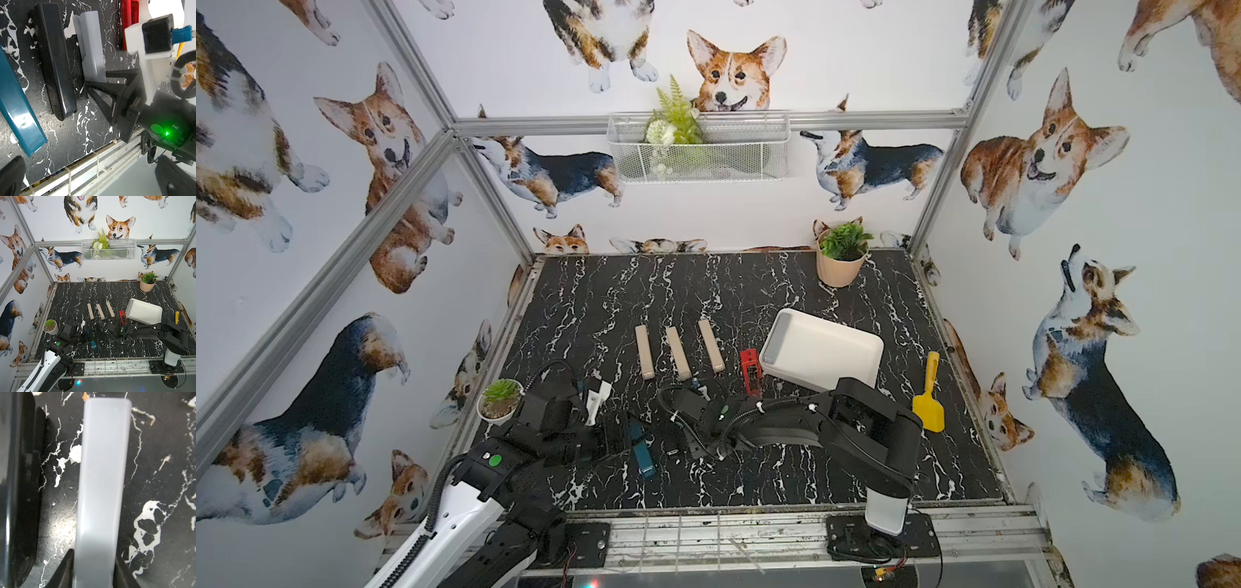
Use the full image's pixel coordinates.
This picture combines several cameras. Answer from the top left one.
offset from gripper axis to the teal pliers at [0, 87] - 3.3 in left, 1.2 in up.
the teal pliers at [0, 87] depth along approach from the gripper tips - 1.9 in.
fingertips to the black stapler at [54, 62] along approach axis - 3.7 in.
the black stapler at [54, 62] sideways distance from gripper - 1.7 in left.
